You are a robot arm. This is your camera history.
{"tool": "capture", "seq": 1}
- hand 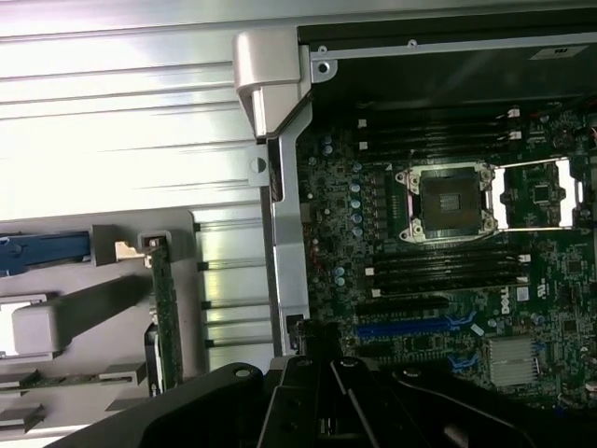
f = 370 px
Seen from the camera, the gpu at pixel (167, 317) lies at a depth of 311 millimeters.
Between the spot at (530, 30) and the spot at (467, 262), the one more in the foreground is the spot at (530, 30).
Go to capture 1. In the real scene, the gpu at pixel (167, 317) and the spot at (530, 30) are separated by 323 millimeters, point to point.
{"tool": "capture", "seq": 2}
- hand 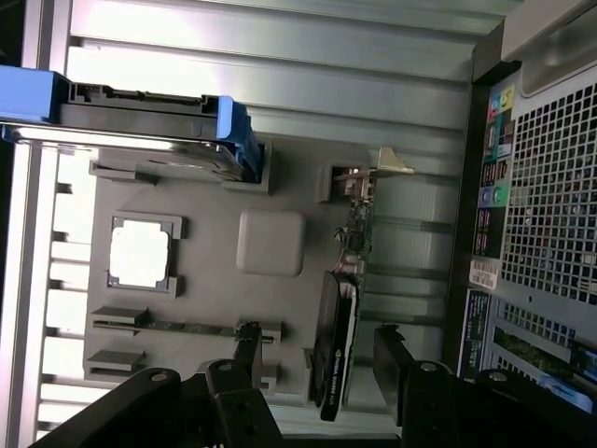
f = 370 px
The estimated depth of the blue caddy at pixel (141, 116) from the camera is 146 millimeters.
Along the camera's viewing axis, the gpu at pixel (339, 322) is 224 millimeters out.
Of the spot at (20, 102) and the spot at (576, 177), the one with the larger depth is the spot at (576, 177).
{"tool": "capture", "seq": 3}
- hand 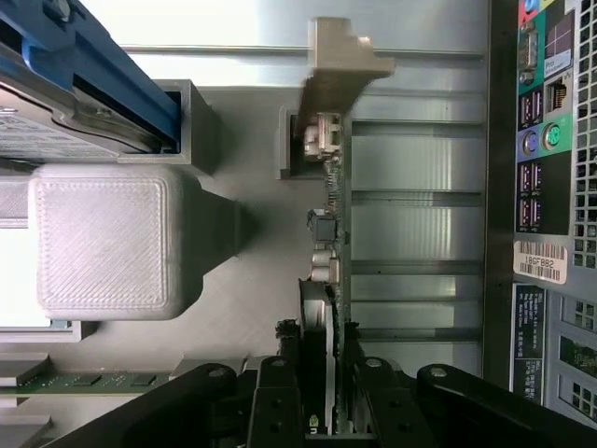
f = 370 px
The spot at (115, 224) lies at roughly 63 millimeters from the camera.
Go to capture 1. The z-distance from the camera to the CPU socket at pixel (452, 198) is 351 millimeters.
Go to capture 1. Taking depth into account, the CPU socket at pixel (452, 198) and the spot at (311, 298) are 167 millimeters apart.
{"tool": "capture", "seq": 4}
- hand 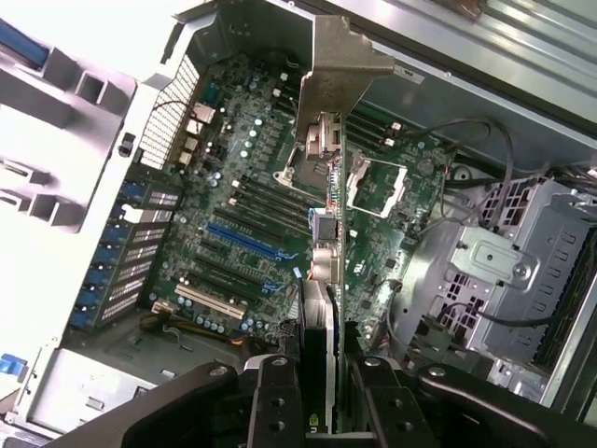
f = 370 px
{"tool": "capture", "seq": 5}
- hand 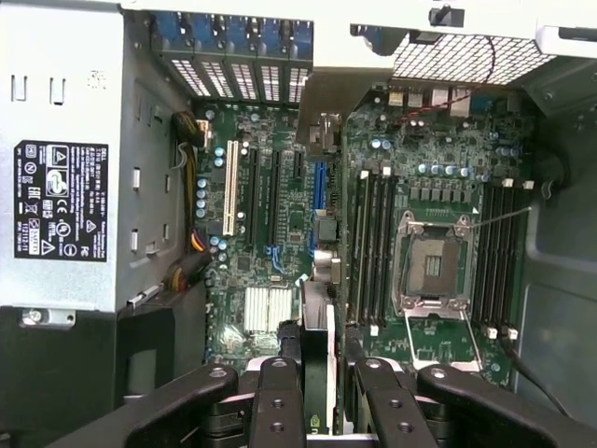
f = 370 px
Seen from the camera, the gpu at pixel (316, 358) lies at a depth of 125 millimeters.
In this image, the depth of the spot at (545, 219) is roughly 339 millimeters.
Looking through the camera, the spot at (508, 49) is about 247 millimeters away.
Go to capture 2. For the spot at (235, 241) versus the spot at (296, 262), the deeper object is the spot at (235, 241).
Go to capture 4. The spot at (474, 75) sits 297 millimeters from the camera.
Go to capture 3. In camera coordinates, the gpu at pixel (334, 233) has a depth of 144 millimeters.
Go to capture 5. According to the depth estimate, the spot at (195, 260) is 288 millimeters from the camera.
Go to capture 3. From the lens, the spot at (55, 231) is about 63 millimeters away.
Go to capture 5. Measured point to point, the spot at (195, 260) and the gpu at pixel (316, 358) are 186 millimeters apart.
